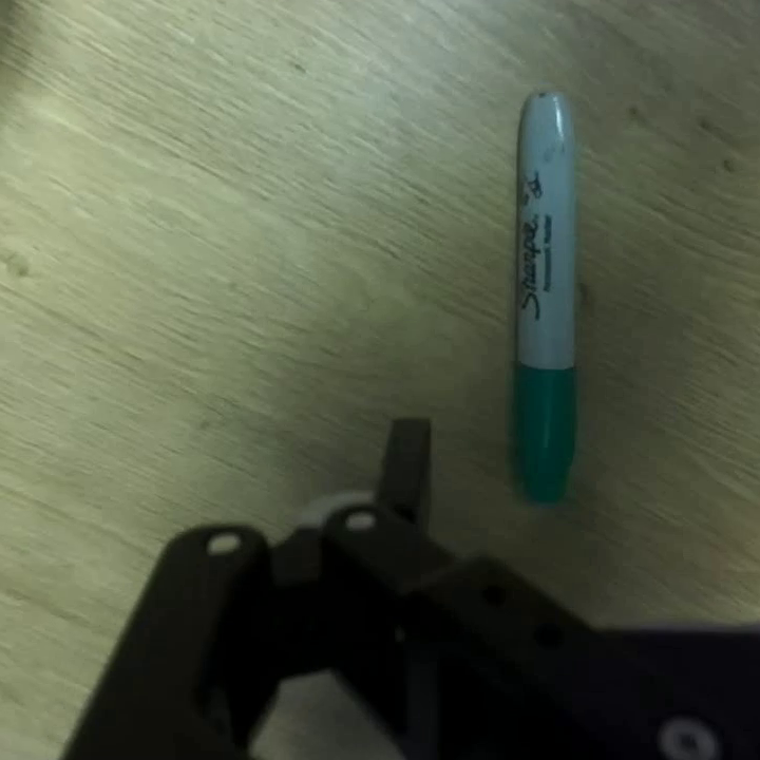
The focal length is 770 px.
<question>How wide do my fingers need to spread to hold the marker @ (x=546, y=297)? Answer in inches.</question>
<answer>0.8</answer>
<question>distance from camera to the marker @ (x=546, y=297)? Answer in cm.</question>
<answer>25.5</answer>
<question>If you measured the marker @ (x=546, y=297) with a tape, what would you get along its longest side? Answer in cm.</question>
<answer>14.0</answer>
